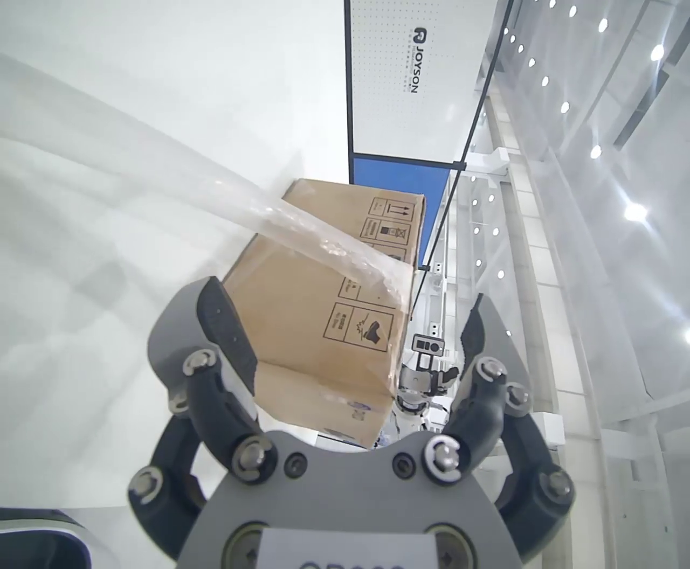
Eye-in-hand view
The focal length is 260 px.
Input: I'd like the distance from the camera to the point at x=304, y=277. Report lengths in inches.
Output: That's 8.9 inches.
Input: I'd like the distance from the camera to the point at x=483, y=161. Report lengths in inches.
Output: That's 250.6 inches.
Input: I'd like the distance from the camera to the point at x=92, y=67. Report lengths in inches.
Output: That's 4.1 inches.
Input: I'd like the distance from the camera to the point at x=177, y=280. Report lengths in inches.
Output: That's 7.1 inches.
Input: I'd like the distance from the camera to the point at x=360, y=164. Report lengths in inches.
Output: That's 100.2 inches.
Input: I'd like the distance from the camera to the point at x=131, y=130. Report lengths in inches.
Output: That's 4.9 inches.
